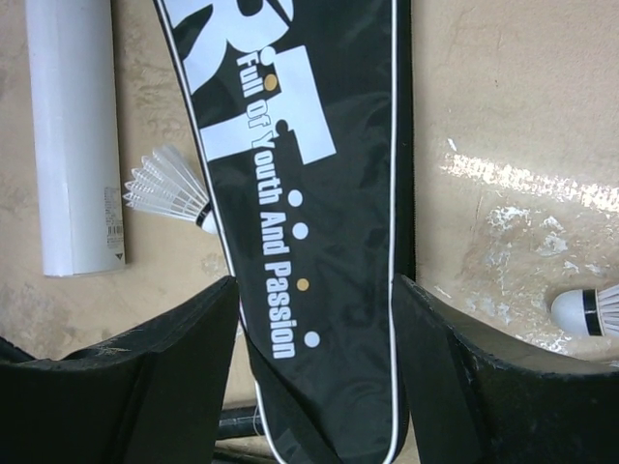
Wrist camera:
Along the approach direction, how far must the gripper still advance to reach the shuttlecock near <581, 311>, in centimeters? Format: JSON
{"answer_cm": 1.9}
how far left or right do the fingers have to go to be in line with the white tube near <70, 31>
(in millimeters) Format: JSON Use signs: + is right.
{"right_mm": -203}
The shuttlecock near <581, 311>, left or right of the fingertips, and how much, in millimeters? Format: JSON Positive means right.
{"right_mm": 146}
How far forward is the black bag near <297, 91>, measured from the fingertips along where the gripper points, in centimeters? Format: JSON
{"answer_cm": 17.1}
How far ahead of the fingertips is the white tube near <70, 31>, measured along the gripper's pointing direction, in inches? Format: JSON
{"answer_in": 9.8}
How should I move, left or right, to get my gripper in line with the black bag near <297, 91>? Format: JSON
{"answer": "left"}
